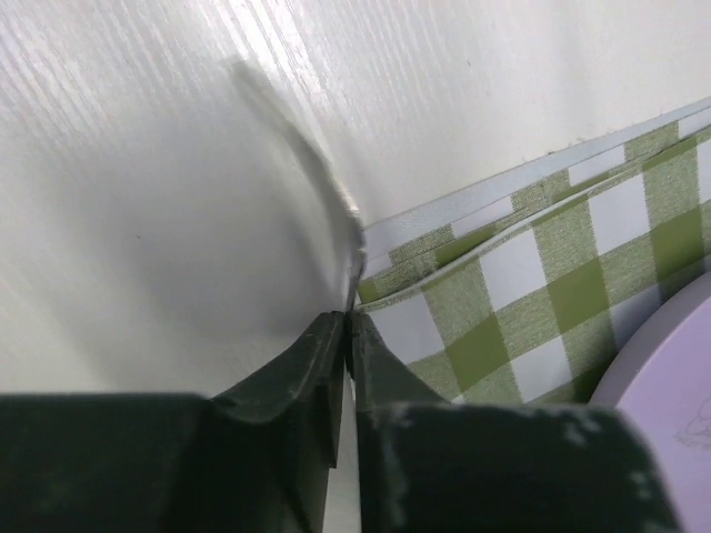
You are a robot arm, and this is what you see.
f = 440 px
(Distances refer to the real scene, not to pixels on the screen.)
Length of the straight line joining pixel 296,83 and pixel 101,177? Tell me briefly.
Just about 6.0 centimeters.
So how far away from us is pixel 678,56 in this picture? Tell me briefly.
Maybe 15.0 centimeters.
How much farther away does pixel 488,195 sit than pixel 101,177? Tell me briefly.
Roughly 3.0 centimeters farther from the camera.
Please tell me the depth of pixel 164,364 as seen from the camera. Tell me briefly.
Close to 14.1 centimeters.
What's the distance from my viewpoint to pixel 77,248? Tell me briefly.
Somewhere near 12.4 centimeters.
